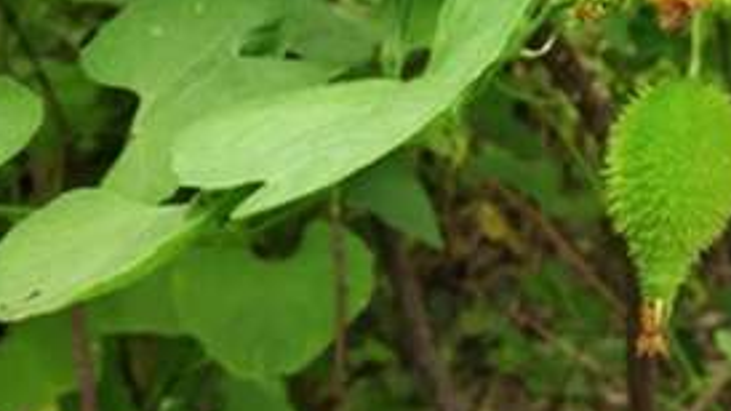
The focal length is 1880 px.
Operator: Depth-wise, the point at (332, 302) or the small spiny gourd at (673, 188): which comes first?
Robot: The small spiny gourd at (673, 188)
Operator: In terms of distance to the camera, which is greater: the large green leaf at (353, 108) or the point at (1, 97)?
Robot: The point at (1, 97)
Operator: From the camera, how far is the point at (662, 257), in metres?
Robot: Around 0.407 metres
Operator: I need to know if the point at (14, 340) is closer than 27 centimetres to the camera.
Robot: No
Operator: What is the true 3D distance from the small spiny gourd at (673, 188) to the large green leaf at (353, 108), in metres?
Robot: Around 0.072 metres
